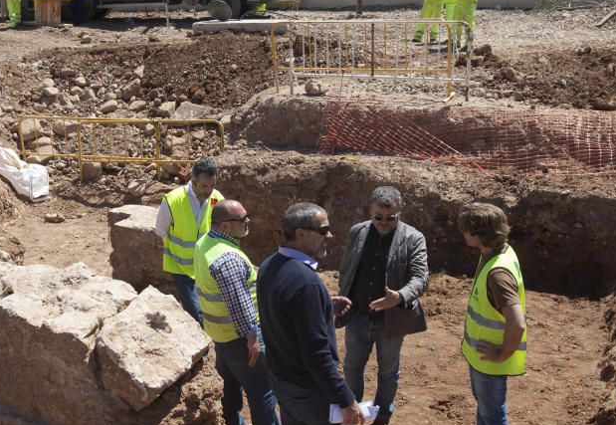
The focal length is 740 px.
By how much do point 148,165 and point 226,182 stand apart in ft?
10.0

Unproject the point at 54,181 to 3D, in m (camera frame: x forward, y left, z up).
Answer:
(12.49, 4.37, 0.53)

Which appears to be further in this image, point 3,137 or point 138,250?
point 3,137

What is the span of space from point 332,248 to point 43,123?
7.19 metres

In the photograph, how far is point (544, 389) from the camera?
5.94 m

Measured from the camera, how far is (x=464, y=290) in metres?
7.99

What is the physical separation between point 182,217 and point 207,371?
144 centimetres

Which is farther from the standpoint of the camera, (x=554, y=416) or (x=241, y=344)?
(x=554, y=416)

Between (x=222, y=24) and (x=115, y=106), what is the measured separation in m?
4.73

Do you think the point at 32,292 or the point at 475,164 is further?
the point at 475,164

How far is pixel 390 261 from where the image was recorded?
4.78 meters

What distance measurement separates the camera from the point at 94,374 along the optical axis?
168 inches

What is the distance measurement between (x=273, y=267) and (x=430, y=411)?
2.72 metres

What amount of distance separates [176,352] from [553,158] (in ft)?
19.2

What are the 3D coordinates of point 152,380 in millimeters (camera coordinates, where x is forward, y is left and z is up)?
(4153, 889, -963)

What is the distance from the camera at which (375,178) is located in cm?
909

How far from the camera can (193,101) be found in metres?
14.1

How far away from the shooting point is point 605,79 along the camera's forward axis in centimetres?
1138

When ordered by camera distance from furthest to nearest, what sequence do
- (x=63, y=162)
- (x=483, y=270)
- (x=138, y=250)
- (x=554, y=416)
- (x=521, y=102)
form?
(x=63, y=162), (x=521, y=102), (x=138, y=250), (x=554, y=416), (x=483, y=270)

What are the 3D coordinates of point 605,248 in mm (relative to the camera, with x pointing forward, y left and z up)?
(7999, -3125, -383)

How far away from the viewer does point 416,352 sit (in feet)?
21.9

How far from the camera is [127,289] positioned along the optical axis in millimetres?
4888

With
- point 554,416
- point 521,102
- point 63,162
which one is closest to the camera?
point 554,416
